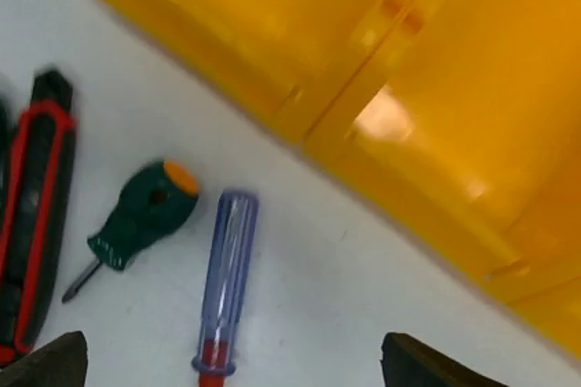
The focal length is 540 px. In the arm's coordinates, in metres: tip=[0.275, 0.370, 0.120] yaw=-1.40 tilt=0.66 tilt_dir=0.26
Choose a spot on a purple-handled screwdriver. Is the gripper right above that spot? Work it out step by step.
Purple-handled screwdriver: at (223, 291)
Spot straight below the gripper: (252, 264)
Gap right in the image ≈ -0.015 m
Gap up in the image ≈ -0.014 m
Image right, in the arm's axes = (cos(yaw), sin(yaw)) = (cos(-1.40), sin(-1.40)) = (0.170, -0.985)
Image up, in the arm's axes = (-sin(yaw), cos(yaw)) = (0.985, 0.170)
Move = gap right × image right + gap up × image up = -0.015 × (0.170, -0.985) + (-0.014) × (0.985, 0.170) = (-0.016, 0.012) m
Target = tip + move = (0.275, 0.370) + (-0.016, 0.012) = (0.259, 0.382) m
Distance to move = √((-0.016)² + 0.012²) = 0.02000 m
Lined up (within 0.02 m)? 0.02000 ≥ 0.02, so no
